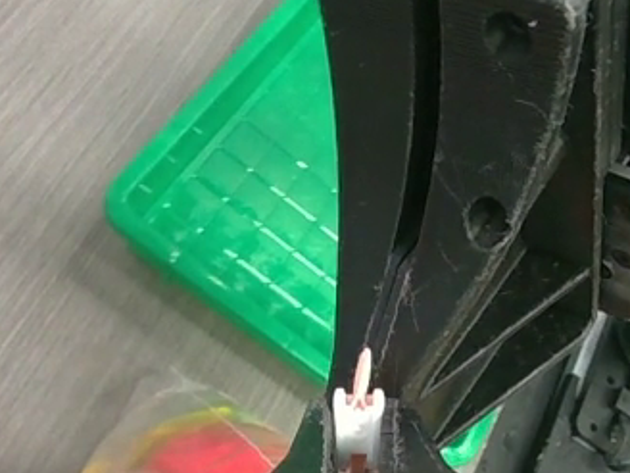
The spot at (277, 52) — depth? 50.2cm
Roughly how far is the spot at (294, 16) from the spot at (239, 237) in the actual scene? 14.1cm
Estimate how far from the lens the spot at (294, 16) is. 48.6cm
